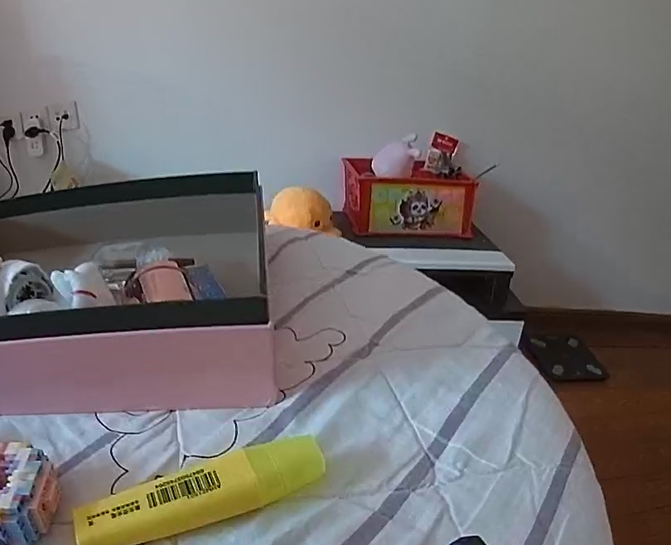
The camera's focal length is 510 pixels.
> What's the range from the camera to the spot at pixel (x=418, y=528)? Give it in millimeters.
It's roughly 178 mm from the lens.
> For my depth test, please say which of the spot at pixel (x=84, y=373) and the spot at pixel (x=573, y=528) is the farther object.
I'd go with the spot at pixel (x=84, y=373).
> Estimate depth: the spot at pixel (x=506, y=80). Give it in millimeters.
Approximately 1452 mm.
